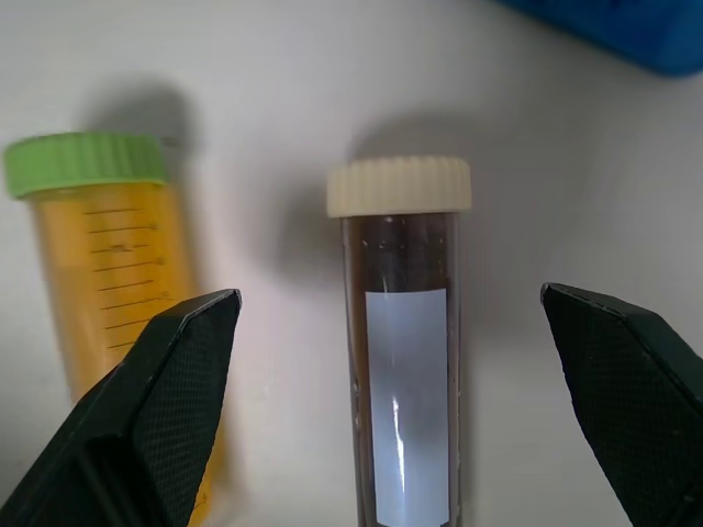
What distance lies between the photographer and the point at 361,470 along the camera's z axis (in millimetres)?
111

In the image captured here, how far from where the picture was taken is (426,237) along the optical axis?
9.7 centimetres

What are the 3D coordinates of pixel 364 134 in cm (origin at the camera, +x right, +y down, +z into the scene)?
(0.5, -3.5, 12.1)

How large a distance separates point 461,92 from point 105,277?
0.10 m

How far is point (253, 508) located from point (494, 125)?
0.434 ft

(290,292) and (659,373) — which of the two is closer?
(659,373)

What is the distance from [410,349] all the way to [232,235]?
59mm

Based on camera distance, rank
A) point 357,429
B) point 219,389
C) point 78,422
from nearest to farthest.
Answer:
point 78,422 < point 219,389 < point 357,429

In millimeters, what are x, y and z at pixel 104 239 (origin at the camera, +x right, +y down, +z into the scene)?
(-58, -5, 105)

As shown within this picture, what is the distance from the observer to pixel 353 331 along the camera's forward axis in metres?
0.11

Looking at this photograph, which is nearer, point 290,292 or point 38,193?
point 38,193

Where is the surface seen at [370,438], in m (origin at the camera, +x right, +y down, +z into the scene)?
(0.006, 0.043, 0.107)

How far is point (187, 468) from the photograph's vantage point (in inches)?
2.72

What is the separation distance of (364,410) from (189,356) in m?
0.05

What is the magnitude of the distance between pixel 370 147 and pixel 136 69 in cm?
6.9

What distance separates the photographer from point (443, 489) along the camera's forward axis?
107 mm

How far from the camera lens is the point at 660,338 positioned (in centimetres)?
6.8

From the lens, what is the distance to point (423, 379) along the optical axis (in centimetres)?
10.1

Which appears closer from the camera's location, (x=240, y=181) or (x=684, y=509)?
(x=684, y=509)

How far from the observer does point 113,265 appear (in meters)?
0.11

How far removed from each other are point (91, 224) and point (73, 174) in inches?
0.49

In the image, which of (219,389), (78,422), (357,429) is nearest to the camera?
(78,422)

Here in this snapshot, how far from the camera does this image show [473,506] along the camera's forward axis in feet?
0.41
